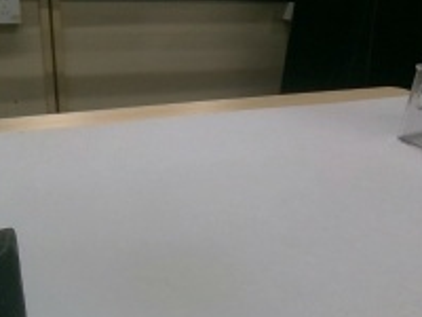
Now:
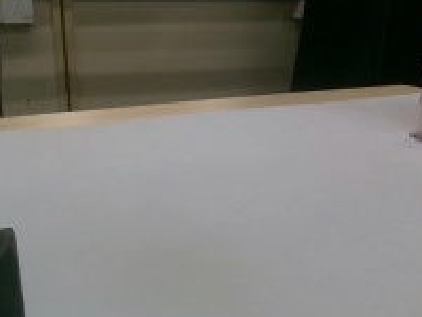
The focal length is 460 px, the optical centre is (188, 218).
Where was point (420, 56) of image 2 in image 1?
[408, 58]
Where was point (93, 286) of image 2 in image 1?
[76, 294]
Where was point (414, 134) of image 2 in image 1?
[402, 137]
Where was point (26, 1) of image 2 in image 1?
[13, 0]
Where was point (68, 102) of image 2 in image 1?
[57, 103]
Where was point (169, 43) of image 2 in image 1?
[159, 44]
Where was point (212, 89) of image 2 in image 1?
[201, 90]
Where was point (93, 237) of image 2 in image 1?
[77, 243]
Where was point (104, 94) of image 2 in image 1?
[93, 94]
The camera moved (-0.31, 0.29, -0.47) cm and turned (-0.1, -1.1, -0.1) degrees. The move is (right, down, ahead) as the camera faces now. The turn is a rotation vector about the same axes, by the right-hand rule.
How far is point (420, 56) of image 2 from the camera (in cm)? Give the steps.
Match in image 1: (408, 58)
Lens distortion: small
Without the rotation = (408, 58) rotated by (0.1, 1.1, 0.1) degrees = (419, 56)
Parallax in x = 419 - 420 = -1 px, too small to triangulate
Depth ~ 129.3 cm
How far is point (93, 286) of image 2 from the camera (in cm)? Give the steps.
Match in image 1: (76, 294)
Lens distortion: small
Without the rotation = (76, 294) rotated by (0.1, 1.1, 0.1) degrees = (85, 293)
Parallax in x = 85 - 93 = -8 px, too small to triangulate
Depth ~ 24.0 cm
